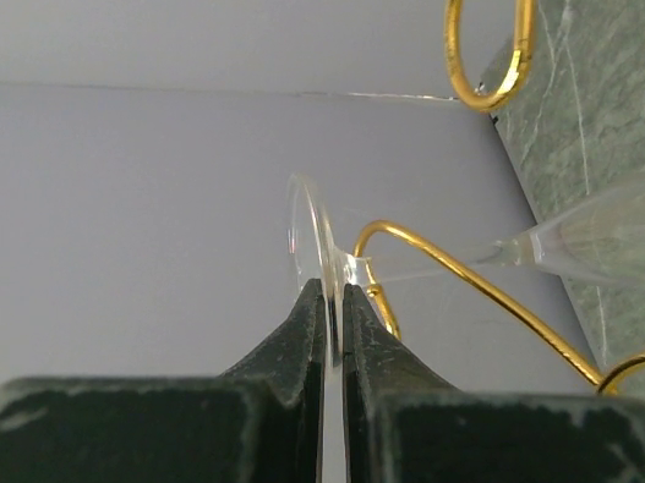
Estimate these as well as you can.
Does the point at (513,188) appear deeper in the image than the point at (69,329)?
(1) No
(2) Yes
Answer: (2)
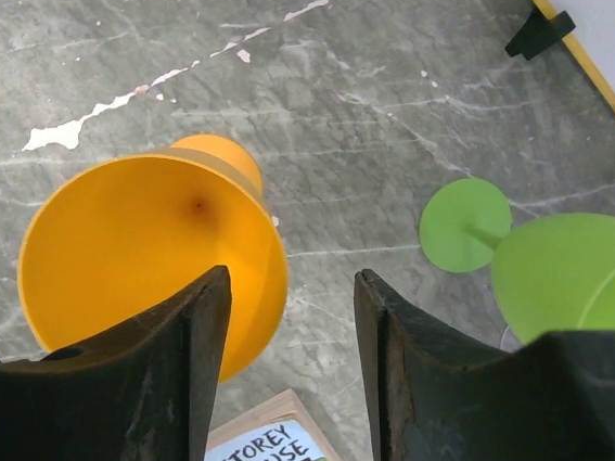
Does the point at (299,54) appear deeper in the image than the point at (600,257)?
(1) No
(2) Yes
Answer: (2)
